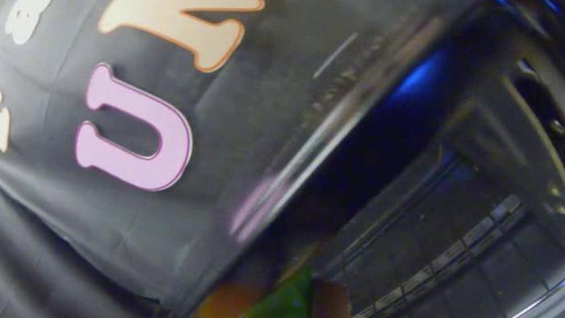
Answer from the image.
Q: Is the spot at [133, 297] or the spot at [324, 310] the nearer one?
A: Closer: the spot at [324, 310]
Q: Is the spot at [92, 242] out past 1000 millimetres from the camera? Answer yes or no.
A: No.
Q: How far back from the lens is the spot at [195, 98]? In millimetres, please.
A: It's roughly 547 millimetres from the lens.
Q: I wonder if the spot at [304, 225] is further away from the camera than the spot at [183, 158]. Answer yes or no.
A: No.
Q: How far away from the viewer does the spot at [233, 13] sit? In millimetres, please.
A: Approximately 463 millimetres.
Q: Measure how far the spot at [233, 13] and the spot at [133, 297] are from each other. In millimetres, please.
A: About 848 millimetres.
Q: Distance from the spot at [324, 310] to the spot at [195, 98]? In millimetres, please.
A: About 526 millimetres.
